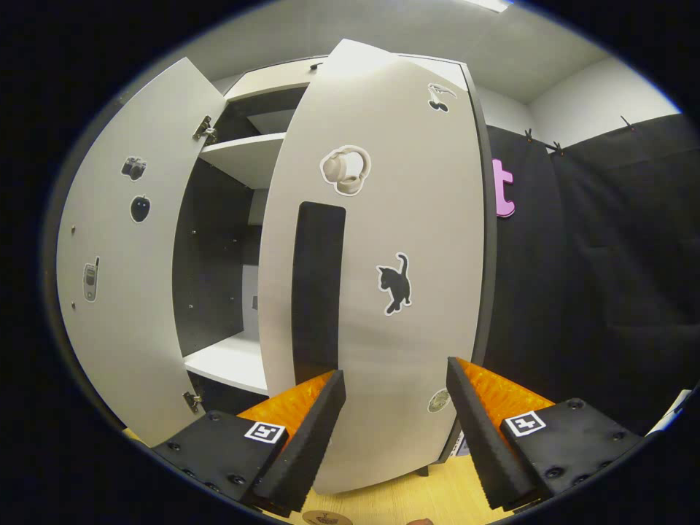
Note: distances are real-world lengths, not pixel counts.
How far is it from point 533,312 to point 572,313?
0.738ft

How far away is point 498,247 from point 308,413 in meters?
0.93

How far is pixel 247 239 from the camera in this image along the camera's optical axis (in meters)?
0.64

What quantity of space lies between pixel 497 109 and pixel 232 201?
173.3cm

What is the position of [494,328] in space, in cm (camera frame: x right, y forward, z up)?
(56.1, 74.8, -29.8)

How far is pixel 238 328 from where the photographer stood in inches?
23.07

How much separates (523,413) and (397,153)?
0.888 feet

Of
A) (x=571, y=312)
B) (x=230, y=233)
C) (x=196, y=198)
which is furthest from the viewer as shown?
(x=571, y=312)

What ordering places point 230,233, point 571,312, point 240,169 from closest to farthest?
point 240,169
point 230,233
point 571,312

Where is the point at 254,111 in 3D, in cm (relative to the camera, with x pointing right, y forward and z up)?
(-26.6, 43.4, 43.1)

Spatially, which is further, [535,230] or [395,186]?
[535,230]

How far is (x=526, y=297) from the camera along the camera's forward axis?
0.74 metres

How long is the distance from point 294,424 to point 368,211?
0.664ft

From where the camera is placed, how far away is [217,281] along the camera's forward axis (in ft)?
1.65

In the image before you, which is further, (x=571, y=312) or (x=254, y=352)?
(x=571, y=312)

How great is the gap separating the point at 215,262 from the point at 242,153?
0.29 m

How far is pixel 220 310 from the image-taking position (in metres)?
0.51

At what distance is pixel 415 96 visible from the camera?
0.23 metres

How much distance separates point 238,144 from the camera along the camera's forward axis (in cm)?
33.6

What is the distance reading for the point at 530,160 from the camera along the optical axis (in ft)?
2.64

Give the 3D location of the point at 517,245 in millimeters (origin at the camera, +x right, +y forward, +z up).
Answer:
(682, 772, 87)

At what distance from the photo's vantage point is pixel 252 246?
64.2cm

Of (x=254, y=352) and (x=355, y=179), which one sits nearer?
(x=355, y=179)
